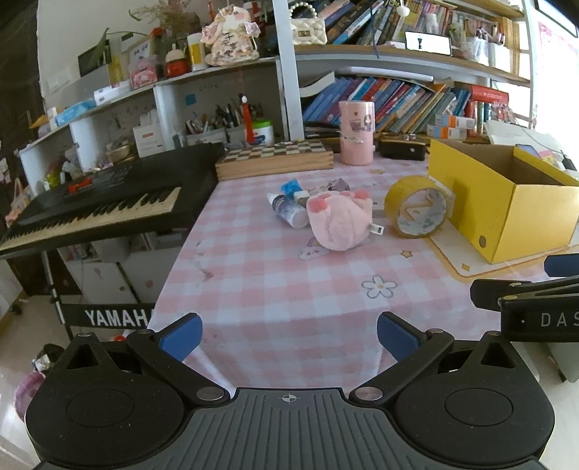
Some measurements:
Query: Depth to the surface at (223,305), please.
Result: Around 293 mm
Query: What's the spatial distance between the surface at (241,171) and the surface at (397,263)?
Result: Around 443 mm
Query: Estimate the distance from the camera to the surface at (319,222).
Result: Around 318 mm
